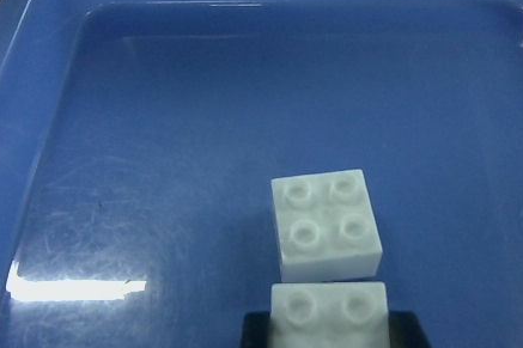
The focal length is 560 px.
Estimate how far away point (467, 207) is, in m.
0.206
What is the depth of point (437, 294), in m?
0.186
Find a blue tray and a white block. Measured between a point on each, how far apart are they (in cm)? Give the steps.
Blue tray: pixel (159, 69), depth ≈ 24.9 cm
White block: pixel (324, 215), depth ≈ 18.1 cm
Offset in the image plane ≈ 9.0 cm
Depth offset = 24.9 − 18.1 = 6.8 cm
Total distance = √(offset in the image plane² + depth offset²) = √(9.0² + 6.8²) = 11.3 cm
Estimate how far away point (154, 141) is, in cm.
22.5
